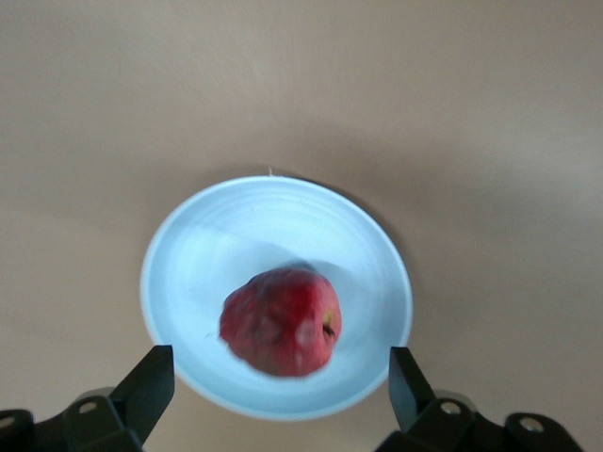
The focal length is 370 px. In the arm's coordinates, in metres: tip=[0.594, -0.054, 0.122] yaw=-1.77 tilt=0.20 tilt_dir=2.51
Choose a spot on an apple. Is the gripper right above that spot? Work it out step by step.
Apple: at (280, 321)
Going straight down, the gripper lands at: (295, 309)
Error right in the picture ≈ -0.008 m
Error up in the picture ≈ -0.007 m
Picture right, in the arm's axes = (cos(yaw), sin(yaw)) = (cos(-1.77), sin(-1.77)) = (-0.198, -0.980)
Picture up, in the arm's axes = (-sin(yaw), cos(yaw)) = (0.980, -0.198)
Move = error right * picture right + error up * picture up = -0.008 * (-0.198, -0.980) + (-0.007) * (0.980, -0.198) = (-0.005, 0.009) m
Target = tip + move = (0.594, -0.054) + (-0.005, 0.009) = (0.589, -0.045) m
Length of the move = sqrt((-0.005)^2 + 0.009^2) = 0.010 m
Lined up (within 0.02 m)? 0.010 < 0.02, so yes
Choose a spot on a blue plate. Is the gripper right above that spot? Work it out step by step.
Blue plate: at (272, 235)
Going straight down, the gripper lands at: (295, 309)
Error right in the picture ≈ -0.023 m
Error up in the picture ≈ 0.027 m
Picture right, in the arm's axes = (cos(yaw), sin(yaw)) = (cos(-1.77), sin(-1.77)) = (-0.198, -0.980)
Picture up, in the arm's axes = (-sin(yaw), cos(yaw)) = (0.980, -0.198)
Move = error right * picture right + error up * picture up = -0.023 * (-0.198, -0.980) + 0.027 * (0.980, -0.198) = (0.031, 0.017) m
Target = tip + move = (0.594, -0.054) + (0.031, 0.017) = (0.625, -0.037) m
Length of the move = sqrt(0.031^2 + 0.017^2) = 0.035 m
Lined up (within 0.02 m)? 0.035 >= 0.02, so no
